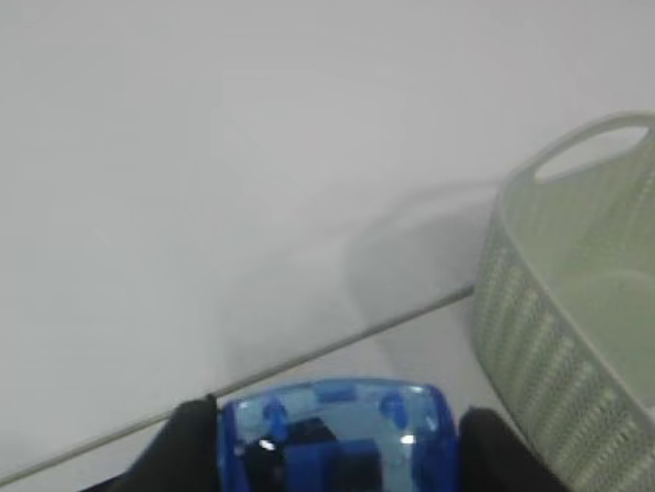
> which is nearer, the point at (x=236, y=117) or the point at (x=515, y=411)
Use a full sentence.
Weighing the point at (x=236, y=117) against the point at (x=515, y=411) for camera distance, the nearer is the point at (x=515, y=411).
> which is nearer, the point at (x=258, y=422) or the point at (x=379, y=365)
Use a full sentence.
Weighing the point at (x=258, y=422) against the point at (x=379, y=365) for camera distance, the nearer is the point at (x=258, y=422).
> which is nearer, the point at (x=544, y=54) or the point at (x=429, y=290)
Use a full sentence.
Weighing the point at (x=544, y=54) against the point at (x=429, y=290) for camera distance, the nearer is the point at (x=429, y=290).
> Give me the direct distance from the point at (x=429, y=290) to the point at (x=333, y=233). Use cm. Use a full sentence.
Between the point at (x=429, y=290) and the point at (x=333, y=233), the distance is 5.9 cm.
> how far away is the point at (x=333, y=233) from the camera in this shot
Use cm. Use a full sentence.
From the viewpoint of this photo, the point at (x=333, y=233) is 40.8 cm away.
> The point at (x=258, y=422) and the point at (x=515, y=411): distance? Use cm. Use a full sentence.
The point at (x=258, y=422) and the point at (x=515, y=411) sit about 25.3 cm from each other.
